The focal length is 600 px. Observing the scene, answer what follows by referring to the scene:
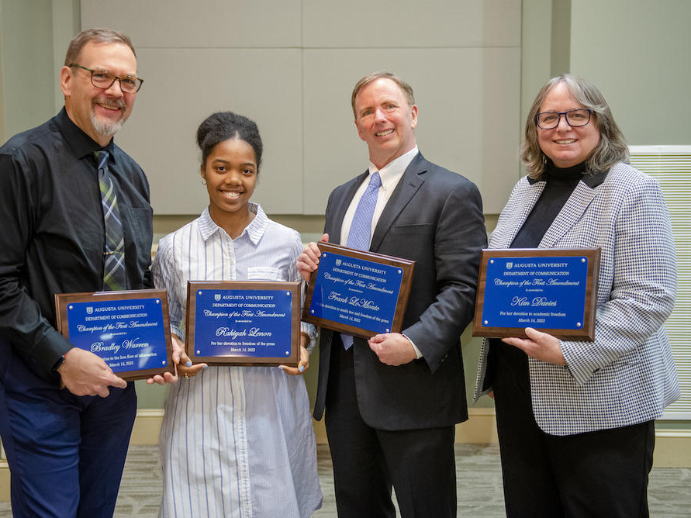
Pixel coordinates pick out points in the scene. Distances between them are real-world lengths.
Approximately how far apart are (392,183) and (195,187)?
240 centimetres

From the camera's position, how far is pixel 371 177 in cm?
213

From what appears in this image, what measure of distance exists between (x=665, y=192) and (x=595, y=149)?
218 centimetres

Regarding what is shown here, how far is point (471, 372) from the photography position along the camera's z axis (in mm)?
4163

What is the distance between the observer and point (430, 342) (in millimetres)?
1848

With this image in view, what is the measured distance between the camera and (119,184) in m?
1.93

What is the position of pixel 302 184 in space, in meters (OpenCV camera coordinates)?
(-0.31, -0.52, 4.17)

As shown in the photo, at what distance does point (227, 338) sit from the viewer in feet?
6.04

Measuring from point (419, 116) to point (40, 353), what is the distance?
3081mm

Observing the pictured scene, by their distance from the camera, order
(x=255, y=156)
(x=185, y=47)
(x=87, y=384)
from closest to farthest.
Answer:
(x=87, y=384)
(x=255, y=156)
(x=185, y=47)

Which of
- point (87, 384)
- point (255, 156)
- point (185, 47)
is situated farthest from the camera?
point (185, 47)

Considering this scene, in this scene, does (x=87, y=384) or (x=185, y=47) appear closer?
(x=87, y=384)

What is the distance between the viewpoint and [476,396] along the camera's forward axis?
2035 mm

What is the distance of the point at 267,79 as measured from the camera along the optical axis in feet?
13.4

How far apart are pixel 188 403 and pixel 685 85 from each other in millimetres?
3458

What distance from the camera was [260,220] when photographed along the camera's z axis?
79.9 inches

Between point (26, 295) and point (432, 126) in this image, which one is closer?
point (26, 295)

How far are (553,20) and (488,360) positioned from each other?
9.78ft

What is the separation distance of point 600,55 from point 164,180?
2929mm

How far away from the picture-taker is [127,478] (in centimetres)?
359

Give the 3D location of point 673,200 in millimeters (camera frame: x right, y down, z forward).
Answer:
(1995, -356, 3683)

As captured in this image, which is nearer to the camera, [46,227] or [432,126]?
[46,227]

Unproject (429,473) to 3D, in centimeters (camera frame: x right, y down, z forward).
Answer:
(27, 70, 195)
